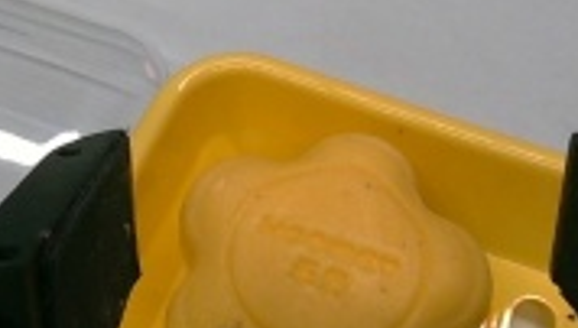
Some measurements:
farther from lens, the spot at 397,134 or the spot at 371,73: The spot at 371,73.
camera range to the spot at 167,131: 16.1 cm.
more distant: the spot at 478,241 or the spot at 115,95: The spot at 115,95.
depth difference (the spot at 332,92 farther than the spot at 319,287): 3.5 cm.
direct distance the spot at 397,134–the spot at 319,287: 4.9 cm.
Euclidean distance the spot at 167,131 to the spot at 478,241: 8.0 cm.
